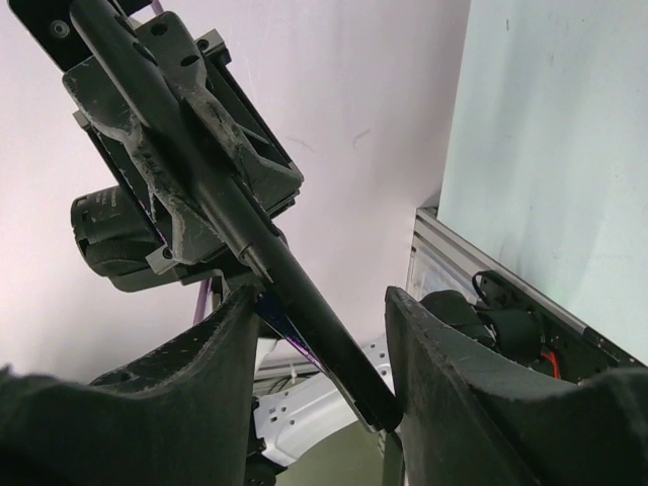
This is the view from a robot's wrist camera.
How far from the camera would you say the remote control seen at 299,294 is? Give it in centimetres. Approximately 11.6 cm.
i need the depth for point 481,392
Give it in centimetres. Approximately 6.1 cm.
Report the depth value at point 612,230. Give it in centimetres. Approximately 39.0 cm.
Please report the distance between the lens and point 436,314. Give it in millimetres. Approximately 439 mm.
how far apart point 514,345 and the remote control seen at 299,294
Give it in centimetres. Approximately 39.6 cm.
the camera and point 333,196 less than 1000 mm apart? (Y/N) Y.
